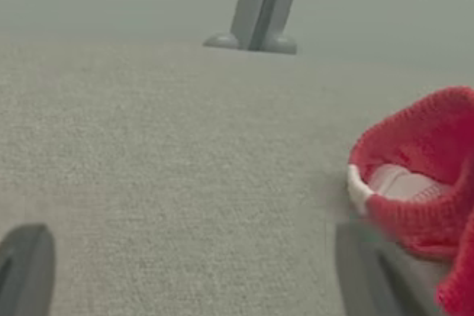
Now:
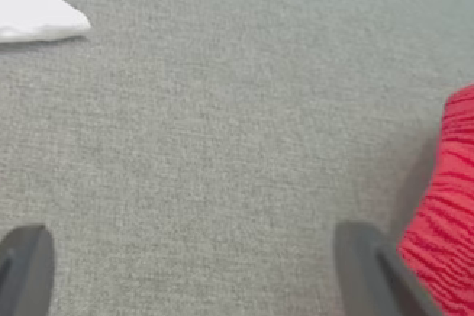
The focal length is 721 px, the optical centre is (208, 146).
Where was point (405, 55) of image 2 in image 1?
[160, 147]
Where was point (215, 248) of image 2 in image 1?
out of view
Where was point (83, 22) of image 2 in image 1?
out of view
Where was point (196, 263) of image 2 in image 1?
out of view
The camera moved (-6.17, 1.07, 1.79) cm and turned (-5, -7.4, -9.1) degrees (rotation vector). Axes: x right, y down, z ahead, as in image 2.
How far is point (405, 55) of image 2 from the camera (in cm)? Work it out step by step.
Same point in image 1: (160, 147)
Lens distortion: small
Corrected for the turn = (160, 147) rotated by (5, 7.4, 9.1) degrees = (258, 84)
Shift in x = 258 - 405 = -147 px
Pixels from centre = 258 - 208 = 50 px
Depth = (focal length * move right - pixels from centre * move ahead) / shift = (721 * (-6.17) - 50 * 1.79) / (-147) = (-4448.57 - 89.5) / (-147) = -4538.07 / (-147) = 30.9 cm
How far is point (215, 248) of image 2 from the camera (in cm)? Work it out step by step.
Same point in image 1: out of view, so can't triangulate
Depth by eye ≈ 20.0 cm
